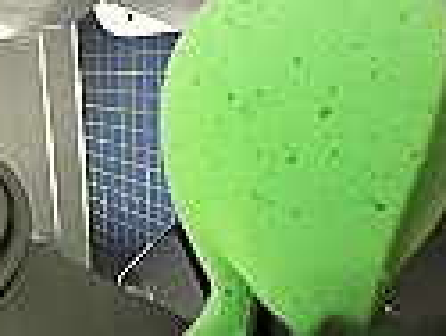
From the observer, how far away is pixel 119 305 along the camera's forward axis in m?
0.228

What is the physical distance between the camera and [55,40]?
1.014m

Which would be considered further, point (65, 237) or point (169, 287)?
point (65, 237)

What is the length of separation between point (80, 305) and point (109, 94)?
884 mm

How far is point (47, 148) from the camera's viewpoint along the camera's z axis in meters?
1.049

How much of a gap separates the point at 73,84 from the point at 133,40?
32.7 cm

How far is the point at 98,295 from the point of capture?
8.94 inches

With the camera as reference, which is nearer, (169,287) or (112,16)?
(169,287)

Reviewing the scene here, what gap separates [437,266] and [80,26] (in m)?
1.132

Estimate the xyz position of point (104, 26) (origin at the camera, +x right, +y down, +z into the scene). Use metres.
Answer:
(-0.354, -0.425, 0.953)

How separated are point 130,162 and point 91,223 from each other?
0.357 metres

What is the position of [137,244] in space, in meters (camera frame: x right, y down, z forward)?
(-0.281, 0.253, 1.034)

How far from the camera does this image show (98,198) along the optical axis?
3.690ft

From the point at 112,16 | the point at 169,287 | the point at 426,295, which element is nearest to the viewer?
the point at 426,295

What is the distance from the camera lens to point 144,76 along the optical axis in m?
0.888

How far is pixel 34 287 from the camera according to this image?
0.694 ft

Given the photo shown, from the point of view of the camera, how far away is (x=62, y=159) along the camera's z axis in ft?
3.576
